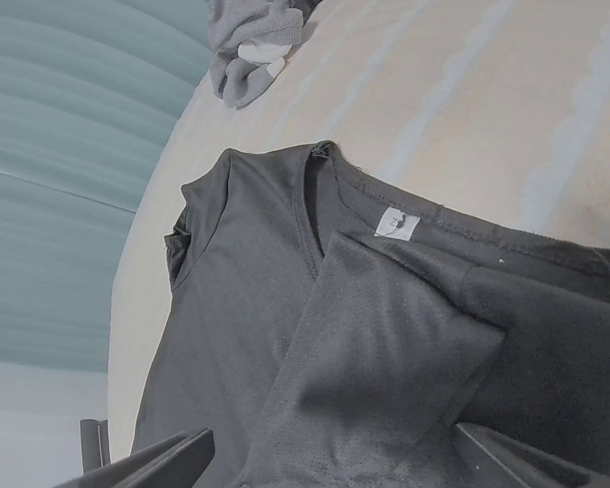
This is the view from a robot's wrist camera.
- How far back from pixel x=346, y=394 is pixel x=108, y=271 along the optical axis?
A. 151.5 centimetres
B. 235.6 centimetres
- A
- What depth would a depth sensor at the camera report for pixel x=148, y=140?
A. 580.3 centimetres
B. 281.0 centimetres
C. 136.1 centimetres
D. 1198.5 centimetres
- C
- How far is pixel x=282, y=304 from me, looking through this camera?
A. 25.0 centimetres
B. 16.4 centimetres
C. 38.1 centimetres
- B
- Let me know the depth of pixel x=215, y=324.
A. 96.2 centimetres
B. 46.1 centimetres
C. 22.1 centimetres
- C
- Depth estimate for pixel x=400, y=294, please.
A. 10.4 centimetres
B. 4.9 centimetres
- A
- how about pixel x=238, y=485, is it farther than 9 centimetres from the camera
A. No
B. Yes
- B
